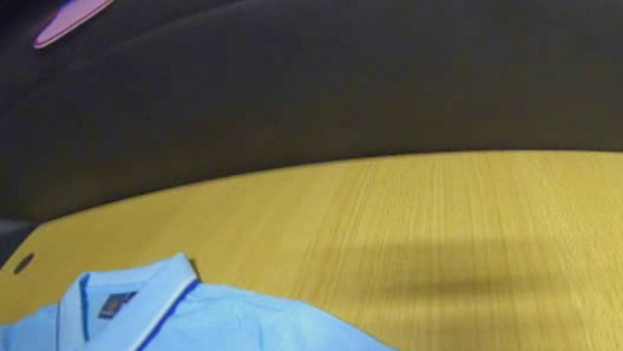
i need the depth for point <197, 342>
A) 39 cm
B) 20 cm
B
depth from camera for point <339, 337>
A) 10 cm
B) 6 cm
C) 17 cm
C
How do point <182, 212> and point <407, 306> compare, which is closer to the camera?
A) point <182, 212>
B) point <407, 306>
B
